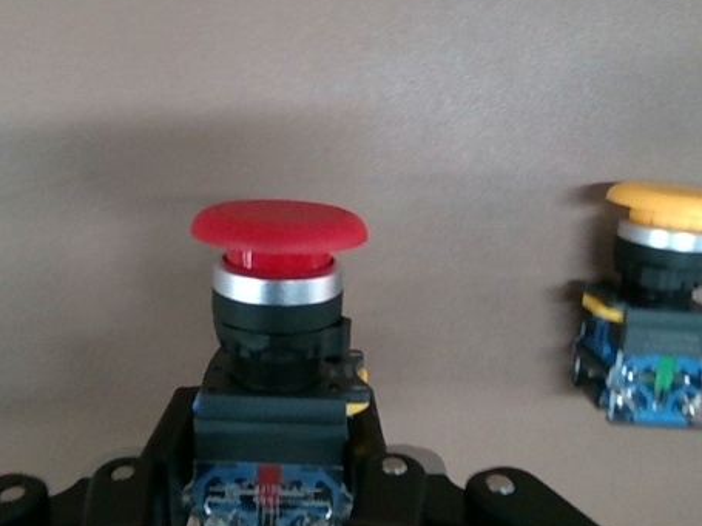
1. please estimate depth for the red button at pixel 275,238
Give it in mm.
123
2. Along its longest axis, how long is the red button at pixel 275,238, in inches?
1.5
